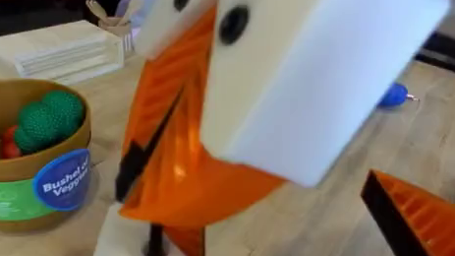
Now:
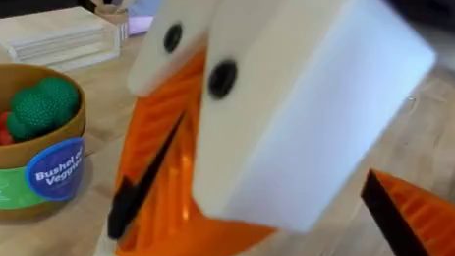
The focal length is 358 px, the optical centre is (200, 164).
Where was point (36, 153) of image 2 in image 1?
[43, 164]
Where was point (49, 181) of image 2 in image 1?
[57, 192]
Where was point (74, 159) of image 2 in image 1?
[80, 169]
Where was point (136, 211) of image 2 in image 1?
moved
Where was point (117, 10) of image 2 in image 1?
[120, 22]
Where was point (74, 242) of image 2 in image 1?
[82, 251]
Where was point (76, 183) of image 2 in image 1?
[82, 193]
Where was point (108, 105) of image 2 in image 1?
[113, 116]
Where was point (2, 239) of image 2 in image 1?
[12, 250]
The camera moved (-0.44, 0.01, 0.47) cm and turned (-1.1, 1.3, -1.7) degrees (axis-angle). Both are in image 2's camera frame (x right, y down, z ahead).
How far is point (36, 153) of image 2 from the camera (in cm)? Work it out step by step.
In image 1: (43, 164)
Lens distortion: small
Corrected for the turn = (43, 164) rotated by (1.1, -1.3, 1.7) degrees = (33, 152)
Parallax in x = 33 - 36 = -3 px, too small to triangulate
Estimated depth ≈ 29.3 cm
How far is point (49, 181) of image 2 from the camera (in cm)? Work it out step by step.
In image 1: (57, 192)
Lens distortion: small
Corrected for the turn = (57, 192) rotated by (1.1, -1.3, 1.7) degrees = (47, 181)
Parallax in x = 47 - 49 = -2 px, too small to triangulate
Estimated depth ≈ 32.3 cm
